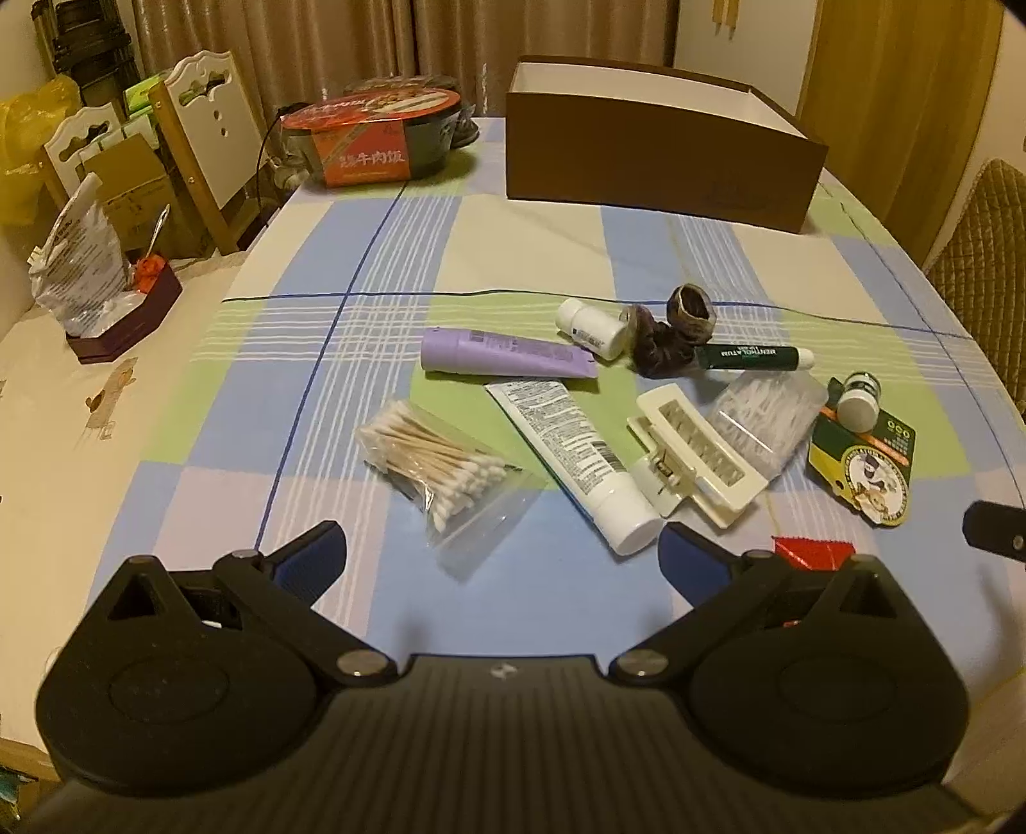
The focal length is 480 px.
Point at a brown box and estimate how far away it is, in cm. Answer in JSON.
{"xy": [593, 131], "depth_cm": 39.6}
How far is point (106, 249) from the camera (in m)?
0.740
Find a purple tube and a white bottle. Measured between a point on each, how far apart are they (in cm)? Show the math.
Purple tube: pixel (447, 348), depth ≈ 29.2 cm
White bottle: pixel (593, 328), depth ≈ 30.9 cm
Gap in the image plane ≈ 9.5 cm
Depth gap = 30.9 − 29.2 = 1.7 cm
Total distance = √(gap in the image plane² + depth gap²) = √(9.5² + 1.7²) = 9.7 cm
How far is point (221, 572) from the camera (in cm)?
8.1
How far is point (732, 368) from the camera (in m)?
0.269
